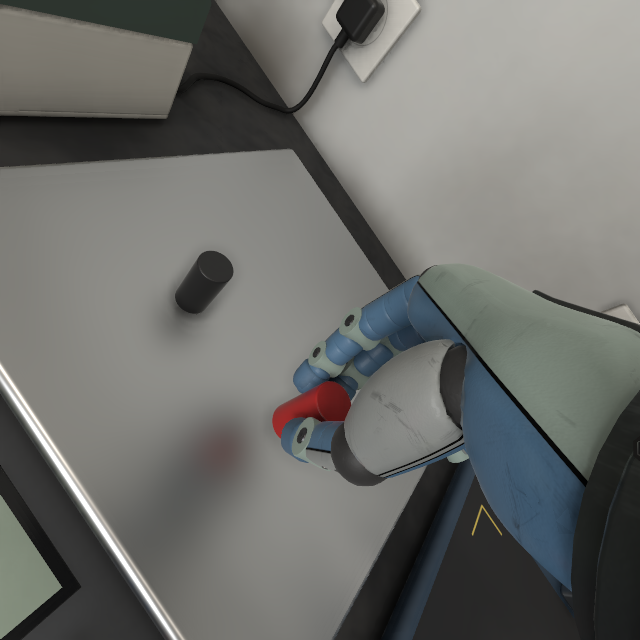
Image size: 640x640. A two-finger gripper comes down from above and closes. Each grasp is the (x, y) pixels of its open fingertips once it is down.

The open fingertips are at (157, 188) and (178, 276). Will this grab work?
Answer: No

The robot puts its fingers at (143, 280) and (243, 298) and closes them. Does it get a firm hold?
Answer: Yes

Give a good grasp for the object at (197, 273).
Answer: [[163, 270], [228, 314]]

